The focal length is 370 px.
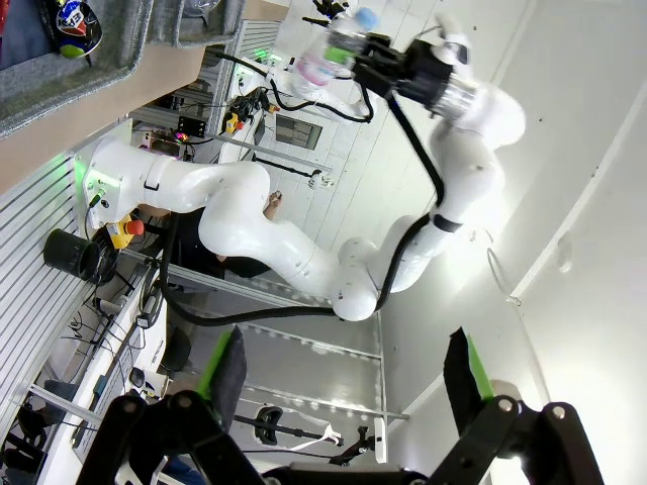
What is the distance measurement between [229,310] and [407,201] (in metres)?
2.027

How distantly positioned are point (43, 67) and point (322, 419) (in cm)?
295.0

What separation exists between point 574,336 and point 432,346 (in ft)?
4.578

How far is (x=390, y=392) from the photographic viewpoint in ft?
10.163

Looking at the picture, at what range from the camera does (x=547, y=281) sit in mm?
1773

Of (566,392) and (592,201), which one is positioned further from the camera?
(592,201)

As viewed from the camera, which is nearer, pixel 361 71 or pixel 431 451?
pixel 361 71

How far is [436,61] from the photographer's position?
1.488 feet

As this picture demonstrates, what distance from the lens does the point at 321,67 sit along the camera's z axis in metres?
0.475

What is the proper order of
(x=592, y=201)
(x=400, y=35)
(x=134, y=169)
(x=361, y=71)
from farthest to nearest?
1. (x=400, y=35)
2. (x=592, y=201)
3. (x=134, y=169)
4. (x=361, y=71)

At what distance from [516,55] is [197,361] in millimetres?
3831

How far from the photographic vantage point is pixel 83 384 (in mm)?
675

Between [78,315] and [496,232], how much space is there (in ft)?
7.998

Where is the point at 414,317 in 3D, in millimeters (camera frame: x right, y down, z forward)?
(790, 635, 3215)

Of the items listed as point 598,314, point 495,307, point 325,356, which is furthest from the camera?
point 325,356

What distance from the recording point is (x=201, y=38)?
1.831ft

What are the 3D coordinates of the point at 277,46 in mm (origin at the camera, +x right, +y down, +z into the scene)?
(-422, -1692, 2764)

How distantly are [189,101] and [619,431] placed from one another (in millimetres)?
2943

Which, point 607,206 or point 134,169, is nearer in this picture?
point 134,169

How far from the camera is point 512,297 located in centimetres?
196.7

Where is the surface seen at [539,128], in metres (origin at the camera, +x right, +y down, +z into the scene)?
(1.455, -0.816, 2.143)

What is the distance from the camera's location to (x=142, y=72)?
509mm

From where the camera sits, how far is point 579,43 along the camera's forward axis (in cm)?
177.7
